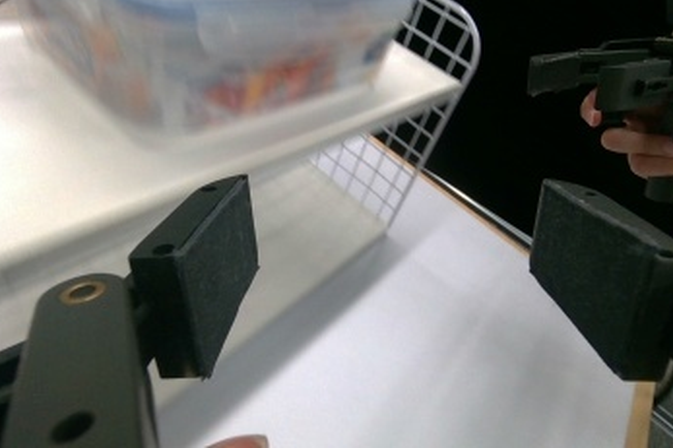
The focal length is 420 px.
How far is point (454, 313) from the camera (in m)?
0.453
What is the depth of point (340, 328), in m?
0.392
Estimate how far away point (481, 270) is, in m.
0.519
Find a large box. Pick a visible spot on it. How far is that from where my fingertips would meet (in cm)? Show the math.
Where the fingertips would meet: pixel (404, 222), depth ~ 11.2 cm
Large box: pixel (196, 55), depth ~ 16.8 cm
Forward = object depth - fingertip depth = 16.8 - 11.2 = 5.6 cm
Right of the fingertips ~ -7.8 cm
Down from the fingertips ~ -6.6 cm
Straight-line distance = sqrt(forward**2 + right**2 + down**2) = sqrt(5.6**2 + (-7.8)**2 + (-6.6)**2) = 11.7 cm
